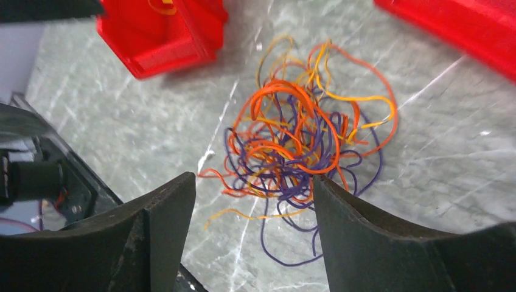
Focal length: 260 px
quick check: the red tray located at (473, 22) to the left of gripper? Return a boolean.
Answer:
false
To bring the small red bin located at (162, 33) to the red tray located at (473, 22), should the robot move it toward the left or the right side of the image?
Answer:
right
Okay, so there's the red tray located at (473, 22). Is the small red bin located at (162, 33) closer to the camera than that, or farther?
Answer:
farther
